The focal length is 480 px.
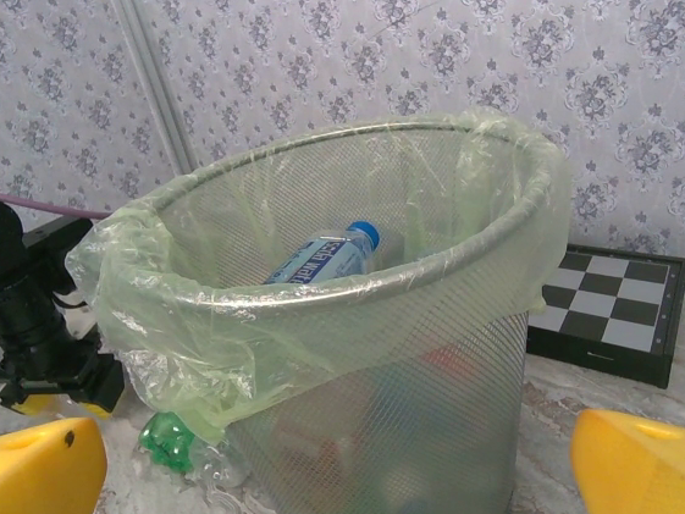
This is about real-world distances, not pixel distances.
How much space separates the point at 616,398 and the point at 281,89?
619mm

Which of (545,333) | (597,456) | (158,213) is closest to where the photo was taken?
(597,456)

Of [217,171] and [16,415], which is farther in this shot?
[16,415]

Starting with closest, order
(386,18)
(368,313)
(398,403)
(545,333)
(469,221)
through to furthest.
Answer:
1. (368,313)
2. (398,403)
3. (469,221)
4. (545,333)
5. (386,18)

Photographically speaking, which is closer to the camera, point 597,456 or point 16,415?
point 597,456

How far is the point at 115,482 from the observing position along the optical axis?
1.577 ft

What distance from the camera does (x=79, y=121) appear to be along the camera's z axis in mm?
775

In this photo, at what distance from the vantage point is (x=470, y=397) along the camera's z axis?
0.862 ft

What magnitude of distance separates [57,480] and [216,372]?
150 mm

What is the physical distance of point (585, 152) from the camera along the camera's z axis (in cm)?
57.8

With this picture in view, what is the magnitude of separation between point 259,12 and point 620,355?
0.66m

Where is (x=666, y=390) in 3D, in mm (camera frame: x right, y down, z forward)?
(308, 127, 456)

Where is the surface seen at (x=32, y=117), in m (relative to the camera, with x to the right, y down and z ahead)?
(-0.476, -0.214, 0.714)

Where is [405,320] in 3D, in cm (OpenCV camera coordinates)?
(2.7, 2.7, 20.5)

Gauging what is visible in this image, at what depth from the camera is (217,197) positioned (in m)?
0.38

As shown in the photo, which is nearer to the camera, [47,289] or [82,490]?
[82,490]

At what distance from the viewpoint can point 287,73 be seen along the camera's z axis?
2.424 feet

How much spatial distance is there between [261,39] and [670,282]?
2.103 feet

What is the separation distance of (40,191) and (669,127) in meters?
0.86

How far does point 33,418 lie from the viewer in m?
0.59

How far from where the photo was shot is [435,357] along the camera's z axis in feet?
0.76

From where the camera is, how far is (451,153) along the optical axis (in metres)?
0.37

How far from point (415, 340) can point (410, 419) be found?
0.06 metres
